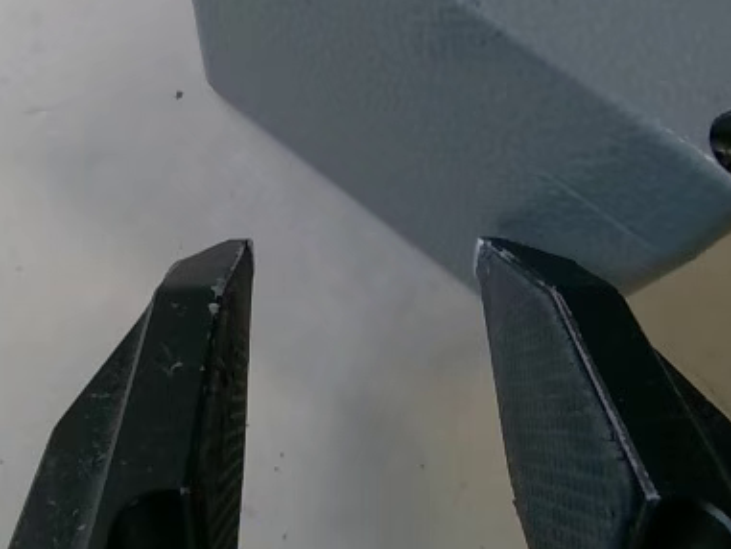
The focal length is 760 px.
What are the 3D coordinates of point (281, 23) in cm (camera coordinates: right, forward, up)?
(-1.0, 9.1, 3.1)

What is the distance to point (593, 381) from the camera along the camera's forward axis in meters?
0.069

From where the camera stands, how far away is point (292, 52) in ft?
0.312

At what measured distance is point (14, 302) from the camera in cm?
11.0

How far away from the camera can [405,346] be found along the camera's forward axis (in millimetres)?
116

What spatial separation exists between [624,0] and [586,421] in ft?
0.131

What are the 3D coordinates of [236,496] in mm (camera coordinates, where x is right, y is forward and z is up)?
(-13, 79, -23)

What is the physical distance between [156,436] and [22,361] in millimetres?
56

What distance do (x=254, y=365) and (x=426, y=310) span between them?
0.028 meters

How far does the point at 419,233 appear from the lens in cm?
11.7

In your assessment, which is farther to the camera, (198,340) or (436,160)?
(436,160)

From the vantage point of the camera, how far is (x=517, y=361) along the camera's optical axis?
0.088 metres

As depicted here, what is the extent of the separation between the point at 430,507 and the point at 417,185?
0.044 meters

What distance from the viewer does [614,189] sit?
0.079m

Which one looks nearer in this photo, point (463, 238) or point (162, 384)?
point (162, 384)

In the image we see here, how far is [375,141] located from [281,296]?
0.030 m

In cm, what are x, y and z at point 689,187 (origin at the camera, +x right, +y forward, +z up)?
(3.0, 7.3, 0.8)

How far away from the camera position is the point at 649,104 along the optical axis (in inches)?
2.75

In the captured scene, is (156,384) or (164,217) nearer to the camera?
(156,384)

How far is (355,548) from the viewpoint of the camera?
10.3 centimetres
